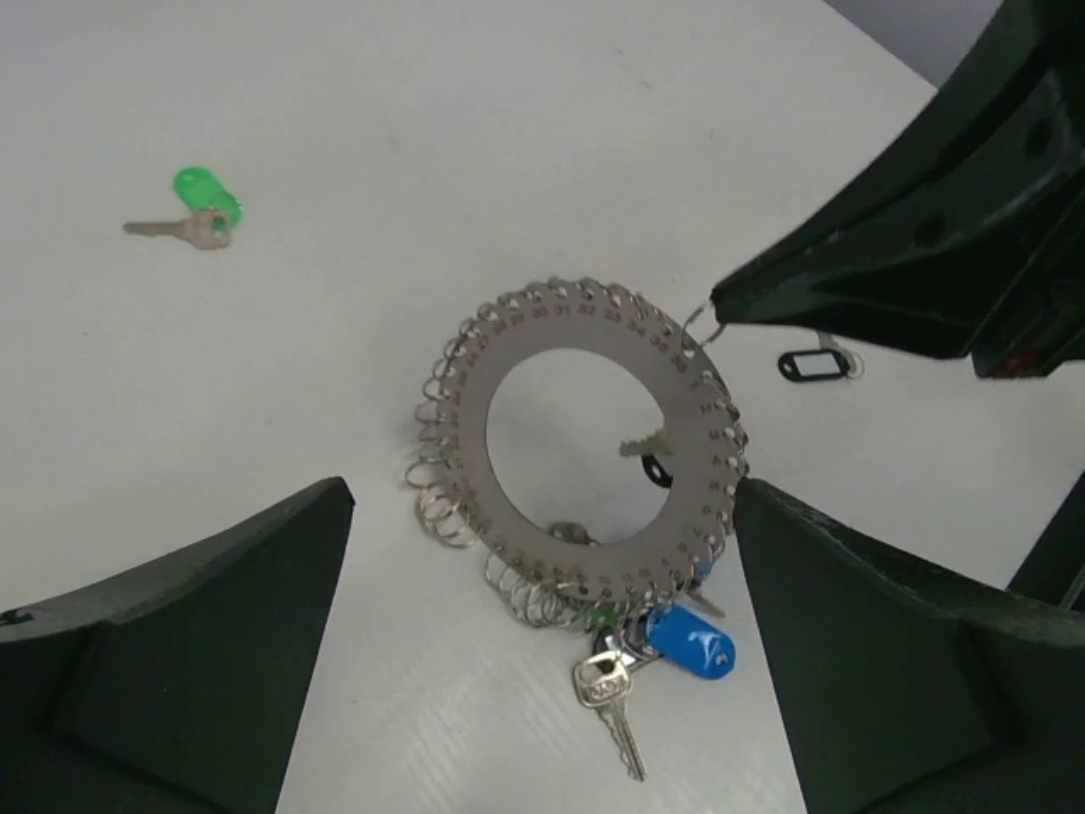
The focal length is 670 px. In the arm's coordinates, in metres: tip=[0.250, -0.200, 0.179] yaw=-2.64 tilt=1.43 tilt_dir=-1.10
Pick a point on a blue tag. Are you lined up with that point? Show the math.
Blue tag: at (680, 635)
Where the gripper would land if it went straight down: (462, 647)
Error right in the picture ≈ 0.095 m
Error up in the picture ≈ 0.007 m
Picture right, in the arm's axes = (cos(yaw), sin(yaw)) = (cos(-2.64), sin(-2.64)) = (-0.877, -0.481)
Picture up, in the arm's axes = (-sin(yaw), cos(yaw)) = (0.481, -0.877)
Move = error right * picture right + error up * picture up = 0.095 * (-0.877, -0.481) + 0.007 * (0.481, -0.877) = (-0.080, -0.052) m
New position = tip + move = (0.250, -0.200) + (-0.080, -0.052) = (0.170, -0.252) m
Distance to move = sqrt((-0.080)^2 + (-0.052)^2) = 0.095 m
Lined up (within 0.02 m)? 0.095 >= 0.02, so no
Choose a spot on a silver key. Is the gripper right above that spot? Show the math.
Silver key: at (600, 677)
Where the gripper would land if it went straight down: (462, 647)
Error right in the picture ≈ 0.060 m
Error up in the picture ≈ -0.010 m
Picture right, in the arm's axes = (cos(yaw), sin(yaw)) = (cos(-2.64), sin(-2.64)) = (-0.877, -0.481)
Picture up, in the arm's axes = (-sin(yaw), cos(yaw)) = (0.481, -0.877)
Move = error right * picture right + error up * picture up = 0.060 * (-0.877, -0.481) + (-0.010) * (0.481, -0.877) = (-0.057, -0.020) m
New position = tip + move = (0.250, -0.200) + (-0.057, -0.020) = (0.193, -0.220) m
Distance to move = sqrt((-0.057)^2 + (-0.020)^2) = 0.060 m
Lined up (within 0.02 m)? 0.060 >= 0.02, so no
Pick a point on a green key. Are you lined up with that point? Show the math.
Green key: at (197, 187)
Where the gripper would land if it went straight down: (462, 647)
Error right in the picture ≈ -0.166 m
Error up in the picture ≈ 0.238 m
Picture right, in the arm's axes = (cos(yaw), sin(yaw)) = (cos(-2.64), sin(-2.64)) = (-0.877, -0.481)
Picture up, in the arm's axes = (-sin(yaw), cos(yaw)) = (0.481, -0.877)
Move = error right * picture right + error up * picture up = -0.166 * (-0.877, -0.481) + 0.238 * (0.481, -0.877) = (0.260, -0.129) m
New position = tip + move = (0.250, -0.200) + (0.260, -0.129) = (0.510, -0.329) m
Distance to move = sqrt(0.260^2 + (-0.129)^2) = 0.290 m
Lined up (within 0.02 m)? 0.290 >= 0.02, so no
